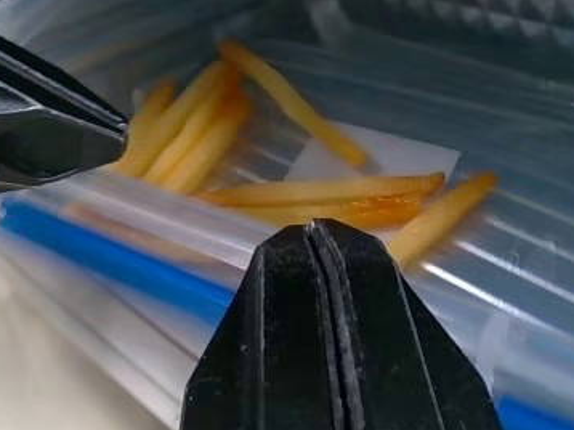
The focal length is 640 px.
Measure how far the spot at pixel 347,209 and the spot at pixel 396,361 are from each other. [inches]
6.1 inches
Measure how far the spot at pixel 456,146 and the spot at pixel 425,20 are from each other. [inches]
3.6 inches
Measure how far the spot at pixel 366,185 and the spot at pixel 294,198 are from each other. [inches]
1.0 inches
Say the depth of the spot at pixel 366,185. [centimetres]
22.8 centimetres
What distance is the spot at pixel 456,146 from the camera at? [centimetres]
25.9 centimetres
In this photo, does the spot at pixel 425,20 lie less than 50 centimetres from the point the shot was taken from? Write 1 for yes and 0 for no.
1
